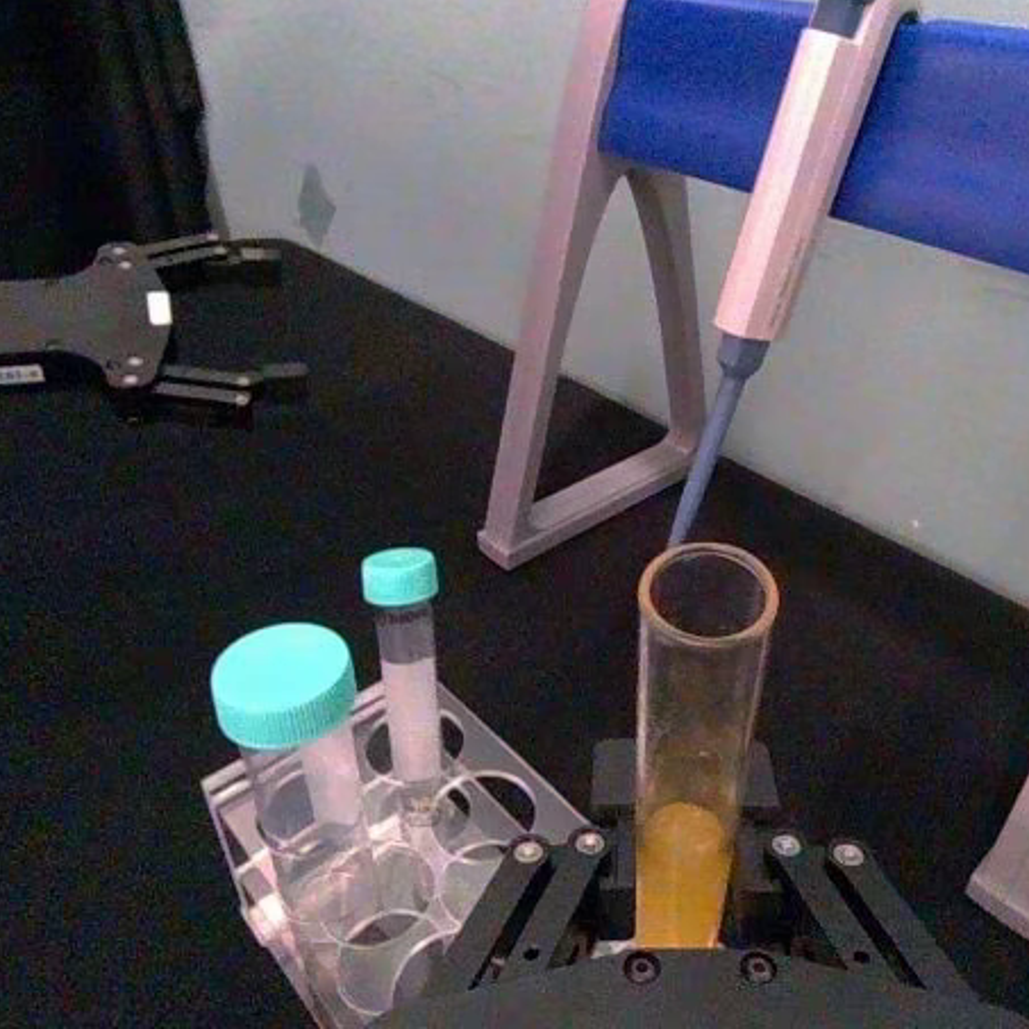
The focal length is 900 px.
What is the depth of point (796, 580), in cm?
46.2
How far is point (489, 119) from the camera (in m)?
0.611
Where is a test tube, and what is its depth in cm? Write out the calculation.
Location: (400, 575)
Opposite edges: (399, 548), (406, 820)
Size in the image = sqrt((406 - 399)^2 + (820 - 548)^2) = 272 px
Actual size: about 8.2 cm
Depth = focal length * actual size / size in the image = 900 * 8.2 / 272 = 27.1 cm
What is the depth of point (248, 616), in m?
0.419
